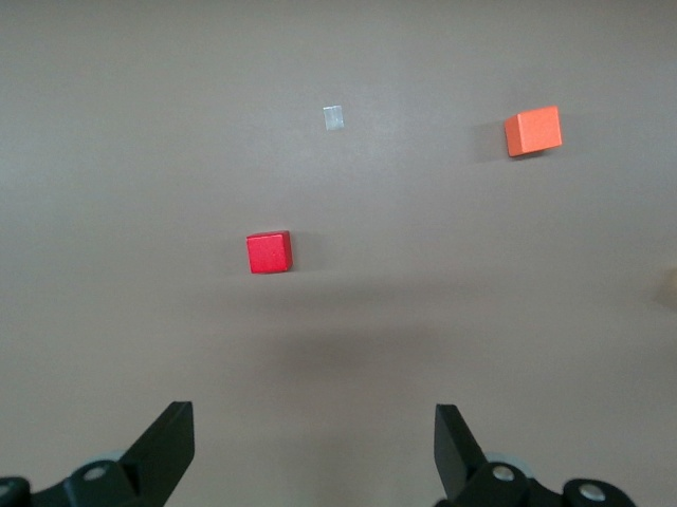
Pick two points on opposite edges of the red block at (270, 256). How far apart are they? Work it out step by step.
Real size ≈ 5.3 cm
Edge pixels: (267, 232), (272, 272)
Apparent size = √((272 - 267)² + (272 - 232)²) = 40 px
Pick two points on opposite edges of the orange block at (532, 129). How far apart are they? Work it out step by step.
Real size ≈ 4.9 cm
Edge pixels: (529, 111), (537, 150)
Apparent size = √((537 - 529)² + (150 - 111)²) = 40 px
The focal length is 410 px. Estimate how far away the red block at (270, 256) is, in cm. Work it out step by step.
Depth = focal length × real size / apparent size = 410 × 5.3 / 40 = 54.3 cm
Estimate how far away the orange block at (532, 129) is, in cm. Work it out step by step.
Depth = focal length × real size / apparent size = 410 × 4.9 / 40 = 50.2 cm
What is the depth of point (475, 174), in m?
0.557
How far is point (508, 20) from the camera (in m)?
0.528
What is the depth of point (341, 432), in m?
0.617
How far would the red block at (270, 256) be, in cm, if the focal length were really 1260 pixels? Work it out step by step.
Depth = focal length × real size / apparent size = 1260 × 5.3 / 40 = 166.9 cm
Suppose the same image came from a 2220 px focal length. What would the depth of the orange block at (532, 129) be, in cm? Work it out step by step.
Depth = focal length × real size / apparent size = 2220 × 4.9 / 40 = 271.9 cm
